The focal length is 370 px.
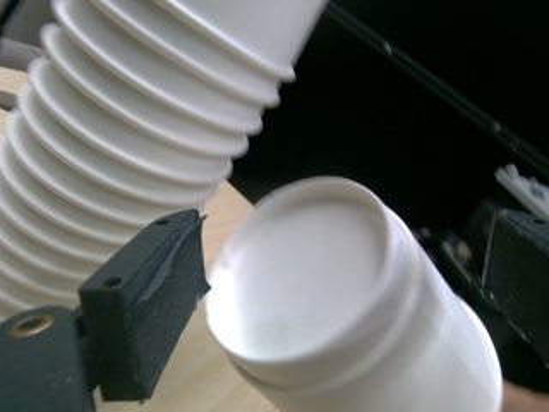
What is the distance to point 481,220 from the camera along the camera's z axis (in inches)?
8.27

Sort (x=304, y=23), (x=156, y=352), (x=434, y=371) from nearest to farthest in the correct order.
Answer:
(x=156, y=352)
(x=434, y=371)
(x=304, y=23)

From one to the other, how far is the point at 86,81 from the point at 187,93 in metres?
0.033

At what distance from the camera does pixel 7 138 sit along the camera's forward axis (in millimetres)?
151

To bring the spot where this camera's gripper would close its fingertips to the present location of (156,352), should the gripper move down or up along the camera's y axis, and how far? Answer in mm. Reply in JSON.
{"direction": "down", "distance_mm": 22}

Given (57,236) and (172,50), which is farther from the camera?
(57,236)

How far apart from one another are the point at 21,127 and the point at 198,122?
0.223 ft

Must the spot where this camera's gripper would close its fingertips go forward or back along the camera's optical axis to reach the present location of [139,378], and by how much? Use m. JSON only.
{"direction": "back", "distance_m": 0.040}

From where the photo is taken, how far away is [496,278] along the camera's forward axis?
0.085m

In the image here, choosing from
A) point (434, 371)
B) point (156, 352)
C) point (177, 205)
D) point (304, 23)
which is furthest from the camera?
point (177, 205)

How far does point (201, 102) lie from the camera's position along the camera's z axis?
13.8 centimetres

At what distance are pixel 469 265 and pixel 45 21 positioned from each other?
1.924m

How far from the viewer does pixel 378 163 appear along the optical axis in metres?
0.894

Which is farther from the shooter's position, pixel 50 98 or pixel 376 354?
pixel 50 98

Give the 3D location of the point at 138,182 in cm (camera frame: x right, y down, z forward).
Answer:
(-5.2, -0.9, 14.8)

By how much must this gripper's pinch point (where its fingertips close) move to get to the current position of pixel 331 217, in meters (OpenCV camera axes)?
(-0.002, -0.004, 0.004)

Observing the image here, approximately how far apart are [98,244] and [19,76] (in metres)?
0.487

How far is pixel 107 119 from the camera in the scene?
136mm

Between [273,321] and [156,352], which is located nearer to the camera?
[156,352]

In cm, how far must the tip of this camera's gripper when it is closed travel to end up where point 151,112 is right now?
7.8

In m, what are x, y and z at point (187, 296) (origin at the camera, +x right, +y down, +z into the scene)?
(-0.020, 0.021, 0.089)

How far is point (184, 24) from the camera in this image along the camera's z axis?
0.398 ft

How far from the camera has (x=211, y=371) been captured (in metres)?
0.316

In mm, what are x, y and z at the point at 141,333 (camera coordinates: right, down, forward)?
(-24, 24, 71)

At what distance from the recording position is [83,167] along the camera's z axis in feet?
0.460

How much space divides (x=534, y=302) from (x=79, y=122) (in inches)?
5.79

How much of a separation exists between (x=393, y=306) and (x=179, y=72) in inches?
3.97
